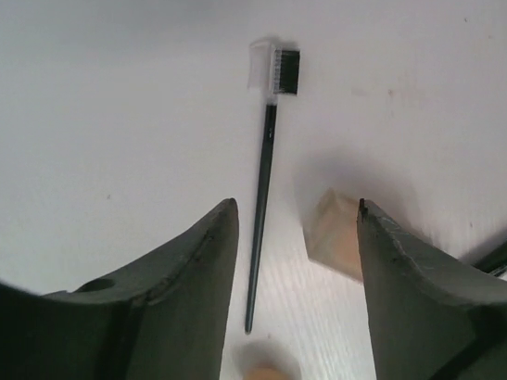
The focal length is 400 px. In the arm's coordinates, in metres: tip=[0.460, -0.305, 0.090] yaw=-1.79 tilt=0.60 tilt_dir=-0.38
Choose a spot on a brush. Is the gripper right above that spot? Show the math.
Brush: at (284, 57)
Where the gripper would land: (283, 154)
Gap right in the picture ≈ 0.000 m
Gap up in the picture ≈ 0.051 m
Picture right, in the arm's axes = (cos(yaw), sin(yaw)) = (cos(-1.79), sin(-1.79)) = (-0.217, -0.976)
Picture up, in the arm's axes = (-sin(yaw), cos(yaw)) = (0.976, -0.217)
Move = gap right × picture right + gap up × picture up = 0.000 × (-0.217, -0.976) + 0.051 × (0.976, -0.217) = (0.050, -0.011) m
Goal = tip + move = (0.460, -0.305) + (0.050, -0.011) = (0.510, -0.316) m
Distance to move = √(0.050² + (-0.011)²) = 0.051 m
Lined up (within 0.02 m)? 0.051 ≥ 0.02, so no
